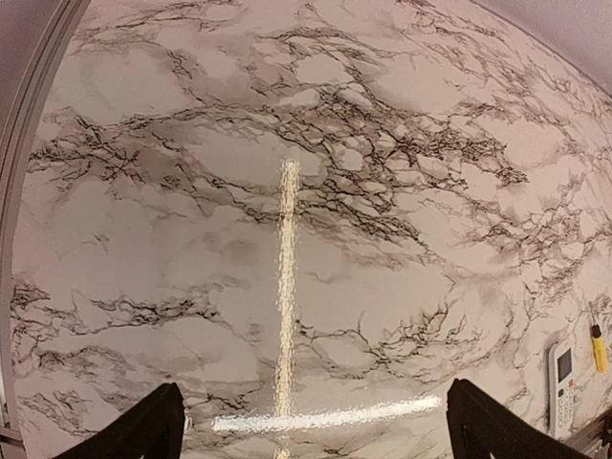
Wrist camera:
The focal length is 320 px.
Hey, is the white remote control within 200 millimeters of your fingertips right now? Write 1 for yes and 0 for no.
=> 0
